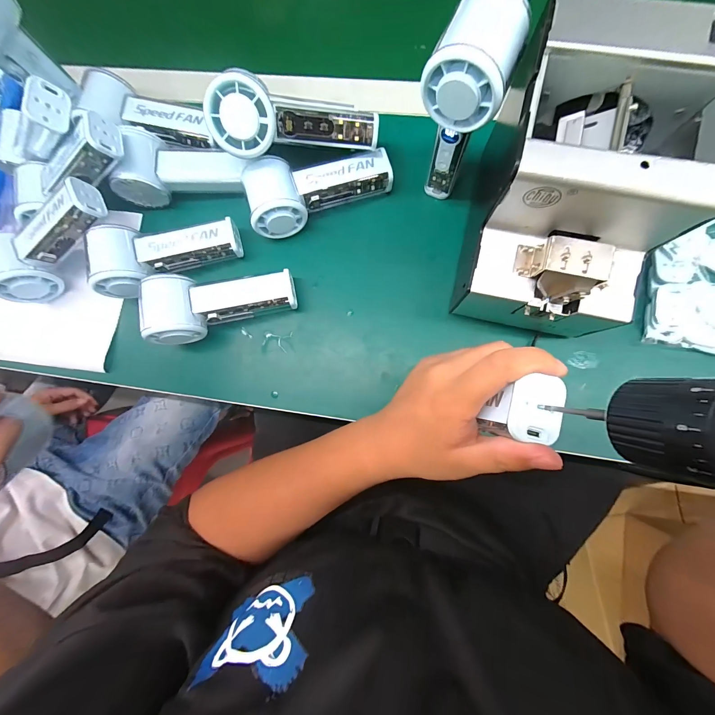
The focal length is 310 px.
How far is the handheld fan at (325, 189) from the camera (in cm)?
32.5
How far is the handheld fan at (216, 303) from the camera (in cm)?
32.4
